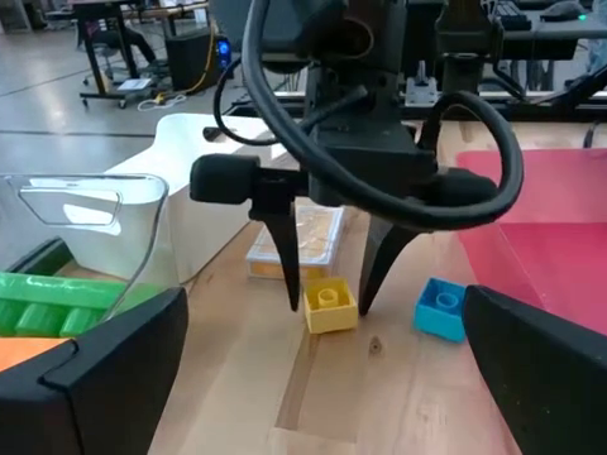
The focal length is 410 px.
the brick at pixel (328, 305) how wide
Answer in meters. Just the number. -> 0.032
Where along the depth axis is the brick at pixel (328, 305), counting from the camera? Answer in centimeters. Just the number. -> 26.6
